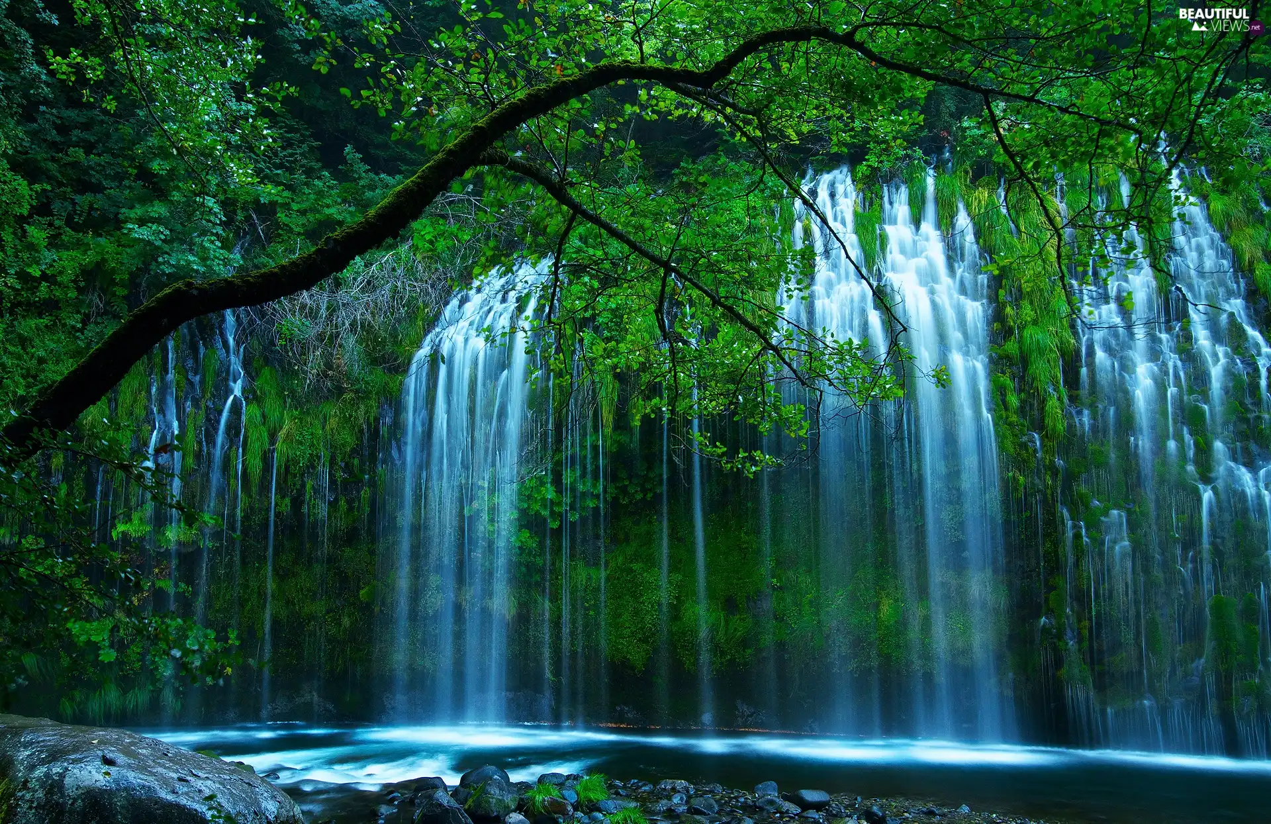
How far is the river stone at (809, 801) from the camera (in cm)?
636.3
